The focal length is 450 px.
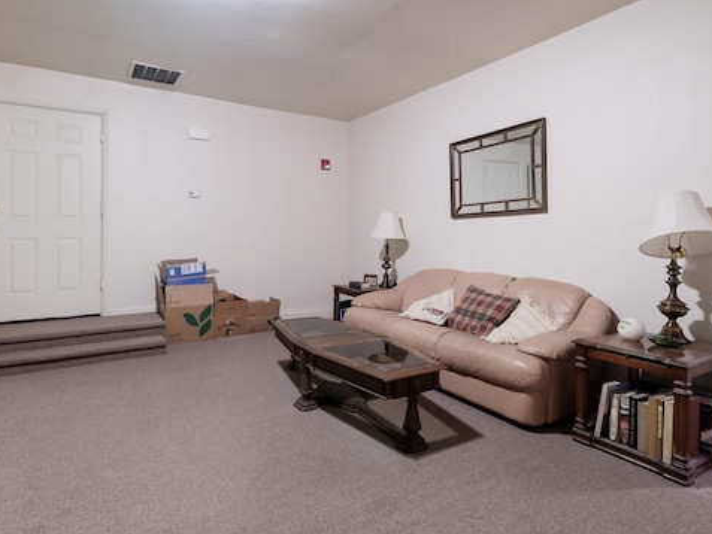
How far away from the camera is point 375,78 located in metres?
4.19

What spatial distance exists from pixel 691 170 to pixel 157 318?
14.6 feet

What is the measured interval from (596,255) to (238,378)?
2.74 meters

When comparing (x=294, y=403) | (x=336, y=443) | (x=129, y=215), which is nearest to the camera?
(x=336, y=443)

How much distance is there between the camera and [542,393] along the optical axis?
2.53 metres

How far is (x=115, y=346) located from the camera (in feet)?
12.8

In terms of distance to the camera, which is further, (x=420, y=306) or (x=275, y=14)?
(x=420, y=306)

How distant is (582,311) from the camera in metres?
2.92

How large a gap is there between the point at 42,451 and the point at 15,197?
2861 mm

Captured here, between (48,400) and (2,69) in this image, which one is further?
(2,69)

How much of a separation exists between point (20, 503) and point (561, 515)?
2.18 metres

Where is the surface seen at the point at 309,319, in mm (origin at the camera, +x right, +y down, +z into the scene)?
(-374, 427, 3605)

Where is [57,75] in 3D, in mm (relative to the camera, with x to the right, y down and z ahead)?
(-2797, -1797, 4154)

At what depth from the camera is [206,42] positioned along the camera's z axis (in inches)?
136

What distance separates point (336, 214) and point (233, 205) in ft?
4.42

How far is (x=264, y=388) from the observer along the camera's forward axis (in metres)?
3.21

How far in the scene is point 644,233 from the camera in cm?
281

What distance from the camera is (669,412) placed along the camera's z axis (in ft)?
7.00

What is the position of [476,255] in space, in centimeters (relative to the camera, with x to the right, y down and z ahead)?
(108, -10, 402)

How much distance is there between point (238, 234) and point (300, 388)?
2.64 metres

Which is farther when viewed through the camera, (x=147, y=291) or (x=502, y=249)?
(x=147, y=291)

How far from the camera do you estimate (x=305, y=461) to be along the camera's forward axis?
7.14 ft

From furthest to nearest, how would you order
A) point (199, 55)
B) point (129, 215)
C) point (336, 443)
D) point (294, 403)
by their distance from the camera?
point (129, 215), point (199, 55), point (294, 403), point (336, 443)
